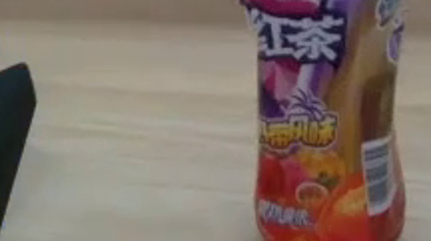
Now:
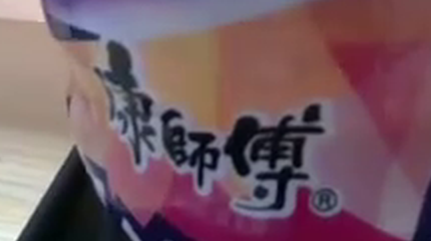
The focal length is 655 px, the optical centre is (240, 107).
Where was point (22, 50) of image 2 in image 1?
out of view
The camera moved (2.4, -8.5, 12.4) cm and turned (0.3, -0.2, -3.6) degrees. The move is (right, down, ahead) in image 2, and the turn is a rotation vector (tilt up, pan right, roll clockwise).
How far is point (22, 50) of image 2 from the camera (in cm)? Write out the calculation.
Match in image 1: out of view, so can't triangulate
Depth ≈ 47.1 cm
